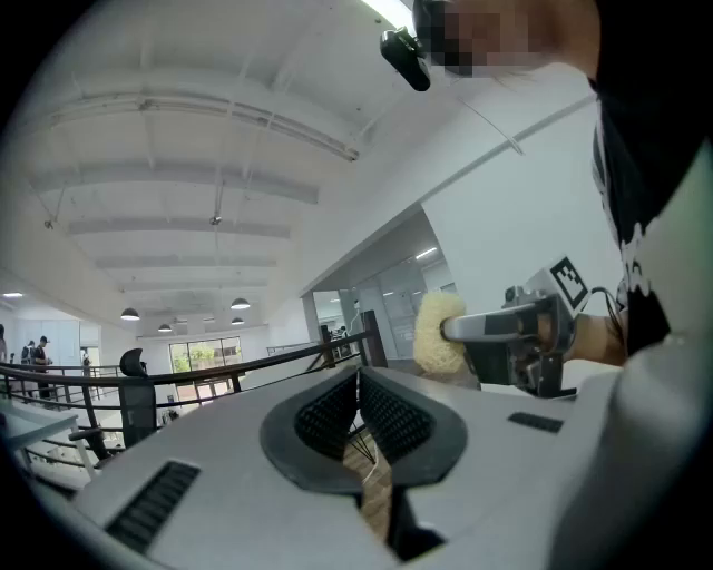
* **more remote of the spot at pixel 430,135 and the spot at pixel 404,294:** The spot at pixel 404,294
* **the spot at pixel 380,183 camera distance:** 1.99 meters
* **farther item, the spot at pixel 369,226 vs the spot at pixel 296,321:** The spot at pixel 296,321
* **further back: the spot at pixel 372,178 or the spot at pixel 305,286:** The spot at pixel 305,286
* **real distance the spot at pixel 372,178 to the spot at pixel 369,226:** 0.69 meters
